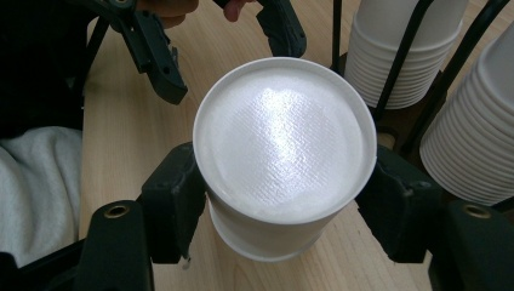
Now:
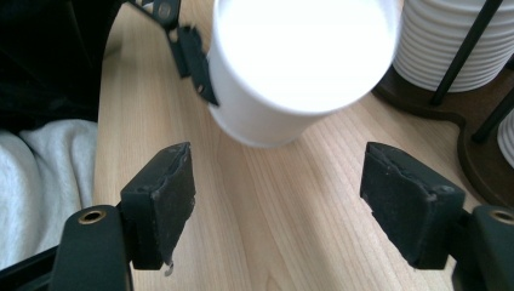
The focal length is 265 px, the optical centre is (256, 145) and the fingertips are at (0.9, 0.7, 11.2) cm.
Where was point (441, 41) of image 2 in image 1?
[376, 70]
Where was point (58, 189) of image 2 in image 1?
[46, 188]
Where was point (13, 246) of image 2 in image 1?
[16, 235]
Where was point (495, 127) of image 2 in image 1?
[417, 140]
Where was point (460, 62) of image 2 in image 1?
[389, 87]
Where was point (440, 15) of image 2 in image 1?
[373, 50]
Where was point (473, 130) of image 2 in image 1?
[402, 142]
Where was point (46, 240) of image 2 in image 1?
[42, 231]
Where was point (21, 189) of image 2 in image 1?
[14, 189]
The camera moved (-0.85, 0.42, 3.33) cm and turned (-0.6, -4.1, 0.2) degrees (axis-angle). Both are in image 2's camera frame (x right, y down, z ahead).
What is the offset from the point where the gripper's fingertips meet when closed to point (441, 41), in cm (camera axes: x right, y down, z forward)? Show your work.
Match in image 1: (376, 70)
Lens distortion: small
Corrected for the turn = (376, 70) rotated by (0.6, 4.1, -0.2) degrees = (400, 64)
Shift in x = 400 − 441 = -41 px
Pixels from centre = 400 − 256 = 144 px
Depth = (focal length × move right − pixels from centre × move ahead) ÷ shift = (265 × (-0.85) − 144 × 3.33) ÷ (-41) = (-225.25 − 479.52) ÷ (-41) = -704.77 ÷ (-41) = 17.2 cm
Right of the camera ≈ 12.2 cm
Down from the camera ≈ -6.8 cm
From the fingertips = (right, down, depth) − fingertips = (12.2, -6.8, 17.2) − (0.9, 0.7, 11.2) = (11.3, -7.5, 6.0) cm
Is that point where the fingertips would close? no
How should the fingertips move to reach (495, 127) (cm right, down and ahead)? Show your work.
Match in image 1: (417, 140)
Lens distortion: small
Corrected for the turn = (417, 140) rotated by (0.6, 4.1, -0.2) degrees = (444, 136)
Shift in x = 444 − 495 = -51 px
Pixels from centre = 444 − 256 = 188 px
Depth = (focal length × move right − pixels from centre × move ahead) ÷ shift = (265 × (-0.85) − 188 × 3.33) ÷ (-51) = (-225.25 − 626.04) ÷ (-51) = -851.29 ÷ (-51) = 16.7 cm
Right of the camera = (x − centre x) × depth ÷ focal length = (495 − 256) × 16.7 ÷ 265 = 15.1 cm
Down from the camera = (y − centre y) × depth ÷ focal length = (127 − 145) × 16.7 ÷ 265 = -1.1 cm
From the fingertips = (right, down, depth) − fingertips = (15.1, -1.1, 16.7) − (0.9, 0.7, 11.2) = (14.2, -1.8, 5.5) cm
Is that point where the fingertips would close? no
